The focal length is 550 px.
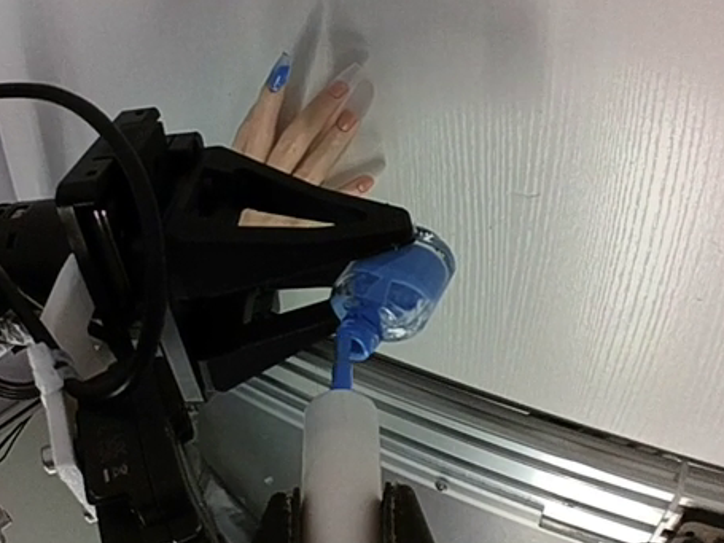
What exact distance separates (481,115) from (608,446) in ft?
0.752

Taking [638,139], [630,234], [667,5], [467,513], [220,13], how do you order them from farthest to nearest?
[467,513], [220,13], [630,234], [638,139], [667,5]

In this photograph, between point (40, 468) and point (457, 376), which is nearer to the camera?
point (457, 376)

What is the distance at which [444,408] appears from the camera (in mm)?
384

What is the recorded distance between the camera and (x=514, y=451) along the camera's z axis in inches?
14.18

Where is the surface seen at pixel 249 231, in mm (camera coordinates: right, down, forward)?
(-33, -12, 159)

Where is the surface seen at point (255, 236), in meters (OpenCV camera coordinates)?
(-0.031, -0.010, 0.159)

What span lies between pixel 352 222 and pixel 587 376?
209 mm

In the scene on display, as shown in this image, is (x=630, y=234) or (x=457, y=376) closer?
(x=630, y=234)

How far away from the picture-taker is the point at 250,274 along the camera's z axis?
161 mm

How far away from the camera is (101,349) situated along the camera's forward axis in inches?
6.07

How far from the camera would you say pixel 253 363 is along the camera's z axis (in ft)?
0.596

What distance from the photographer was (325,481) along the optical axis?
97 mm

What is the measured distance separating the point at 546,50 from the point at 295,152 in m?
0.155

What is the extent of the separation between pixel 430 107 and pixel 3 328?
0.233 meters

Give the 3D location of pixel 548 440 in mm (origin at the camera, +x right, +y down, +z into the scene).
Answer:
(127, 116, 348)

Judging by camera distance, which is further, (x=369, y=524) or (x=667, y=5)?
(x=667, y=5)

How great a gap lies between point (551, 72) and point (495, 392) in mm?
214

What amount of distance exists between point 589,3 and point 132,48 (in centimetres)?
35.6

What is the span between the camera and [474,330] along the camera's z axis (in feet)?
1.136

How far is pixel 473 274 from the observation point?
0.326 meters

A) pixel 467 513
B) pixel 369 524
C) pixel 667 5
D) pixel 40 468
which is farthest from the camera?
pixel 40 468

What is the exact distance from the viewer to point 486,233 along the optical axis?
308 mm
